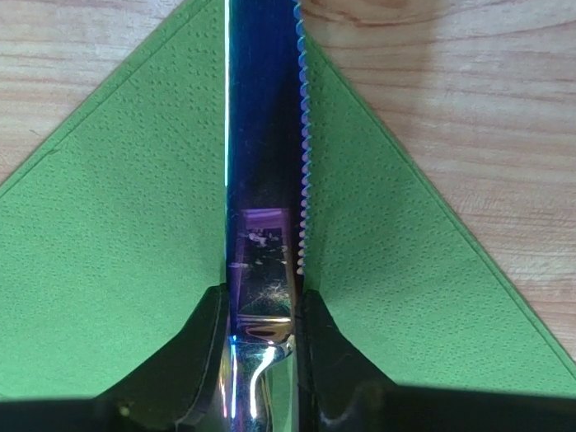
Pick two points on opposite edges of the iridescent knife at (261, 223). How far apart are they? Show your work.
Physical span ≈ 1.8 cm
Edges: (227, 223), (304, 223)
Apparent span = 304 - 227 = 77 px
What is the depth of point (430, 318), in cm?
15.3
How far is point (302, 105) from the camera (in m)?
0.108
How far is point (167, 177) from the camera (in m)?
0.131
